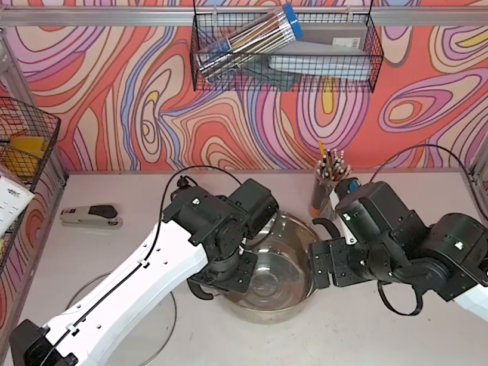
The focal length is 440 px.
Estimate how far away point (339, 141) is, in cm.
119.4
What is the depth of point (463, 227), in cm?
46.1
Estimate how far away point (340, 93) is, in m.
1.091
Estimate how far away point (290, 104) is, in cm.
110.5
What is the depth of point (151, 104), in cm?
109.9
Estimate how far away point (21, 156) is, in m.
0.794
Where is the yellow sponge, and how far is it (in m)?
(24, 152), 0.790 m
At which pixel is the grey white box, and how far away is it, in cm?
(325, 51), 89.3 cm
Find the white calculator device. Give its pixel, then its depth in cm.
(5, 204), 69.3 cm
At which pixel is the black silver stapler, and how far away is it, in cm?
(93, 216), 107.6 cm
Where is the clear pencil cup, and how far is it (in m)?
(332, 167), 1.006 m
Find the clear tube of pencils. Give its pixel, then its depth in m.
(281, 27), 0.788 m
